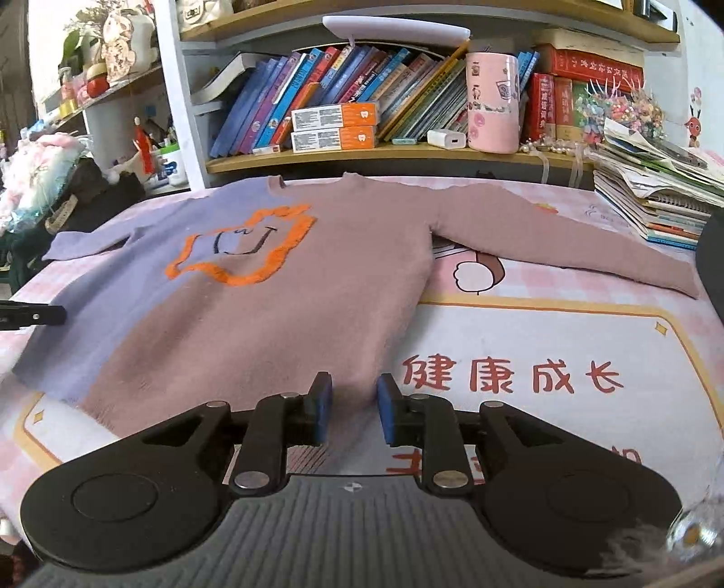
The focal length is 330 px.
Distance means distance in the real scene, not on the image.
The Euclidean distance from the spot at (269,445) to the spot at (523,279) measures 24.0 centimeters.
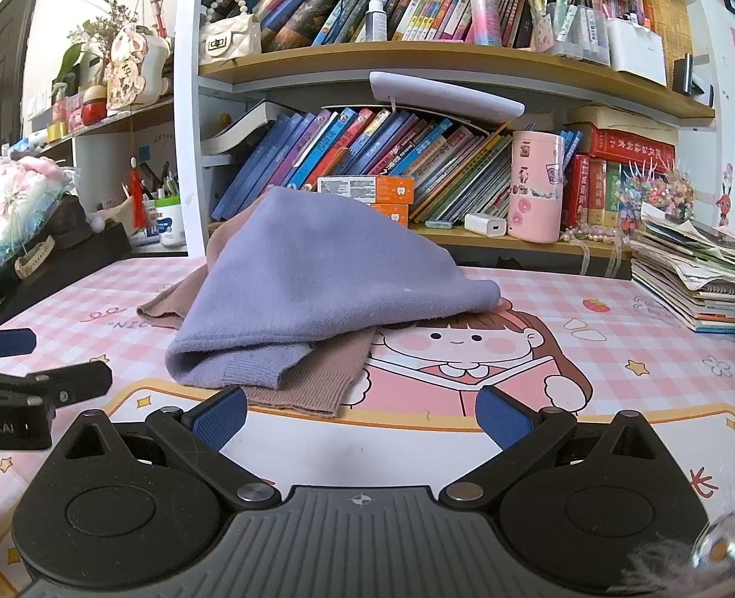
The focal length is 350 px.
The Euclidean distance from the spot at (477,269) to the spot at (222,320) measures 35.0 centimeters.
